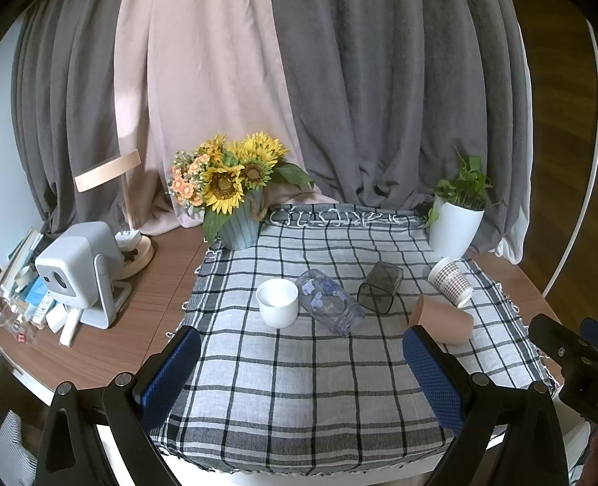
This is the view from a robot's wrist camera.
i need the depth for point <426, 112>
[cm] approximately 55.9 centimeters
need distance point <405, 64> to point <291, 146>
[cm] approximately 36.9 centimeters
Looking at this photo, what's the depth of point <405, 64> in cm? approximately 43.6 centimeters
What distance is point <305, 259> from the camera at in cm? approximately 57.3 centimeters
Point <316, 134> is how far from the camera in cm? approximately 60.9 centimeters
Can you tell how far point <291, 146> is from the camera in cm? approximately 61.5 centimeters
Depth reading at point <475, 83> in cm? approximately 40.4 centimeters
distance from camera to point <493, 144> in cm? approximately 46.6 centimeters
